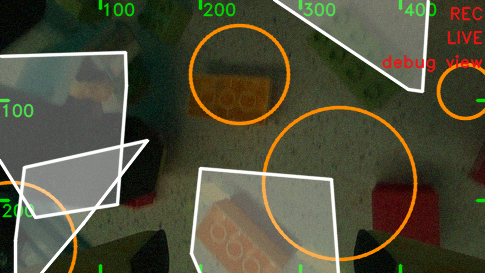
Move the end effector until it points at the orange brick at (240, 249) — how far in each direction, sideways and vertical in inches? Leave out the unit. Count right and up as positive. (-0.5, -3.7)
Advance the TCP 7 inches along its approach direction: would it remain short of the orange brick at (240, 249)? Nope.
